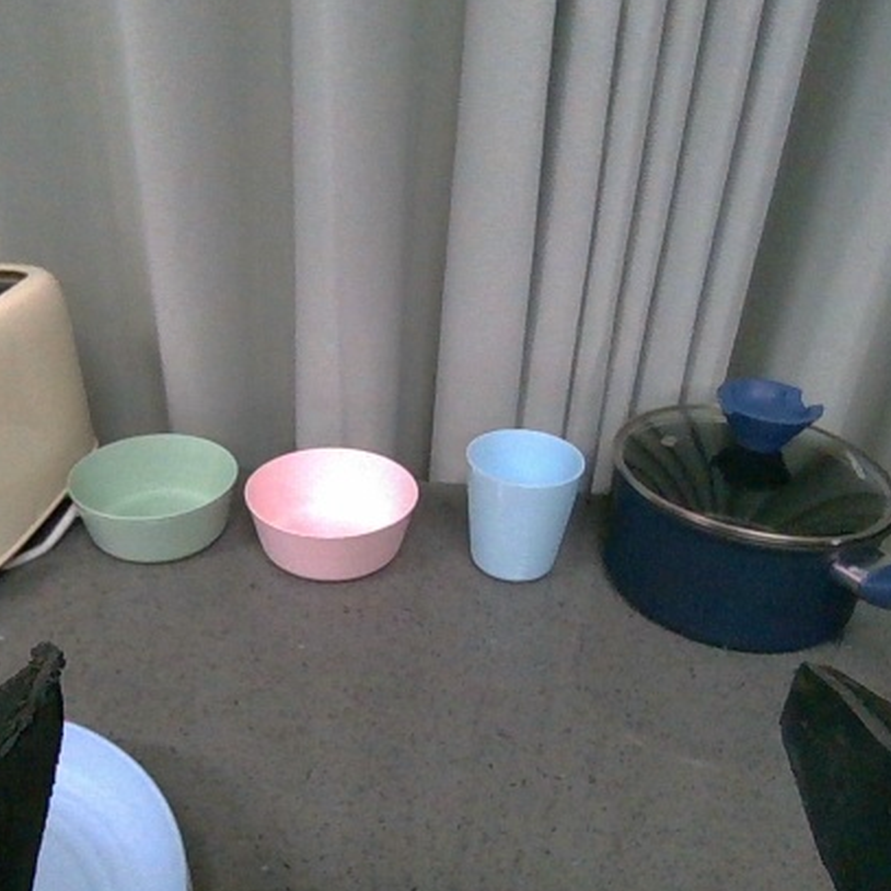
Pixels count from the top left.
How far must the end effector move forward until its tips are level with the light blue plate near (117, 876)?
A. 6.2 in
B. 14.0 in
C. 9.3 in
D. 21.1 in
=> A. 6.2 in
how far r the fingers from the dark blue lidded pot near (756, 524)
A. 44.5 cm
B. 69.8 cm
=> A. 44.5 cm
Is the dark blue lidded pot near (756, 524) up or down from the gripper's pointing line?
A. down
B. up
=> A. down
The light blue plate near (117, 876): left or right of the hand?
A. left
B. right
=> A. left
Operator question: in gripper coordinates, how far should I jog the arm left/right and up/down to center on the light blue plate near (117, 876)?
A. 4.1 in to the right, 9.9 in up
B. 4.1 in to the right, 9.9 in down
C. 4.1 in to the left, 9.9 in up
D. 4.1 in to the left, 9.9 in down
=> D. 4.1 in to the left, 9.9 in down
